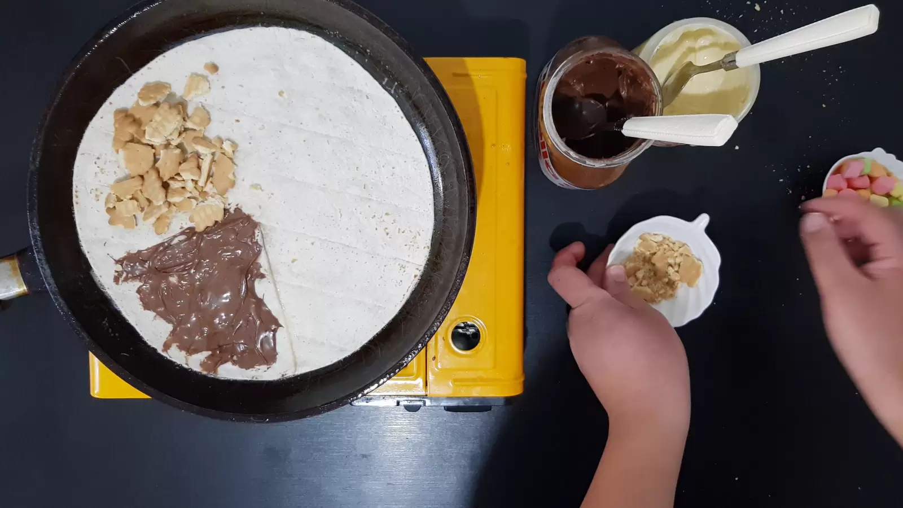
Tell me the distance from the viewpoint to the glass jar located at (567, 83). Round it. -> Approx. 46 centimeters
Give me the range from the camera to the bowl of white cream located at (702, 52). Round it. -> Approx. 48 centimeters
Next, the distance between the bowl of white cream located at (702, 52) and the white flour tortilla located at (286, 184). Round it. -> Approx. 33 centimeters
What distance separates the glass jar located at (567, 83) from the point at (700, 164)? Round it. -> Approx. 16 centimeters
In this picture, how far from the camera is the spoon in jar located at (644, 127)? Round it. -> Approx. 38 centimeters
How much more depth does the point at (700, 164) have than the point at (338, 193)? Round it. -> Approx. 11 centimeters
